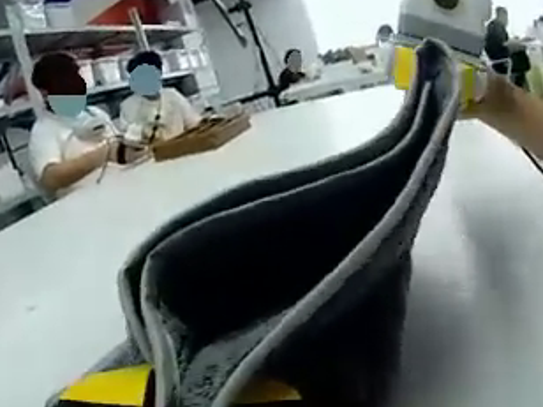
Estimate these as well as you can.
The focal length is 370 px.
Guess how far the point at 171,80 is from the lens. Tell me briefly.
Approximately 4.51m.
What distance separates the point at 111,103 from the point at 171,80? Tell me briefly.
Around 1.32m.
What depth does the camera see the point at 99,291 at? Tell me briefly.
I'd estimate 0.38m.
